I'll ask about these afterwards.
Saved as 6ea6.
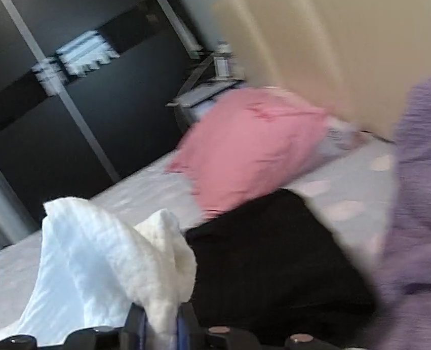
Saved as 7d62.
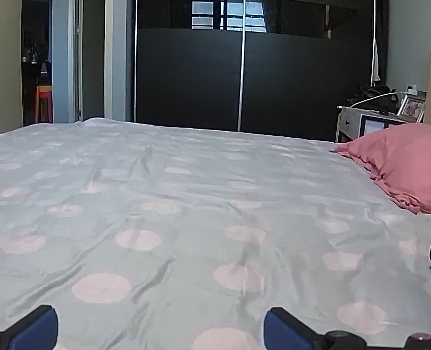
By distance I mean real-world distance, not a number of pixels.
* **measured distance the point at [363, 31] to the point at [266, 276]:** 2.2 m
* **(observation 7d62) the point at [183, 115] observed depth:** 2.5 m
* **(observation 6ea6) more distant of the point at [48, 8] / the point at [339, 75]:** the point at [48, 8]
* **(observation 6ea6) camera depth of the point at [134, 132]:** 2.4 m
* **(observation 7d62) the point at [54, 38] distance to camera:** 3.4 m
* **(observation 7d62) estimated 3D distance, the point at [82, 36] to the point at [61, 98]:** 0.7 m
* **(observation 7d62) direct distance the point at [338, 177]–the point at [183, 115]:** 1.6 m
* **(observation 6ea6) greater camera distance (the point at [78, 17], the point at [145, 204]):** the point at [78, 17]
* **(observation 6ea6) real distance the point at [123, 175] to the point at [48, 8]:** 1.2 m
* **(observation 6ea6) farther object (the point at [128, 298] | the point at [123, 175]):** the point at [123, 175]
